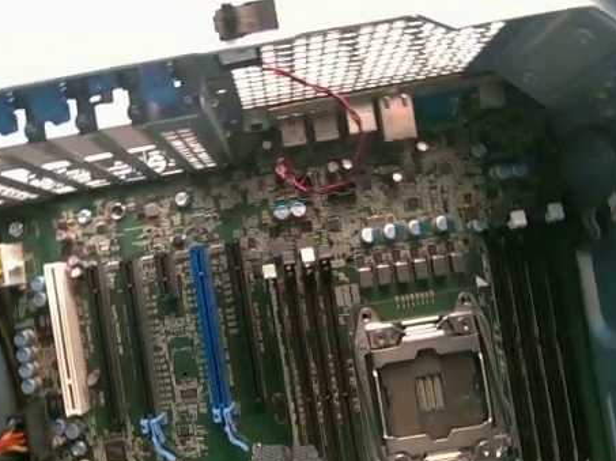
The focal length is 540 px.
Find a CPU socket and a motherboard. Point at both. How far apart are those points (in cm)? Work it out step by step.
CPU socket: at (430, 393), depth ~ 30.1 cm
Motherboard: at (381, 331), depth ~ 29.9 cm
Offset in the image plane ~ 4.5 cm
Depth offset = 30.1 - 29.9 = 0.2 cm
Straight-line distance = sqrt(offset in the image plane**2 + depth offset**2) = sqrt(4.5**2 + 0.2**2) = 4.5 cm
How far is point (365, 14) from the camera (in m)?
0.158
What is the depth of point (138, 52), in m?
0.162
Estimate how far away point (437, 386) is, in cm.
30.1
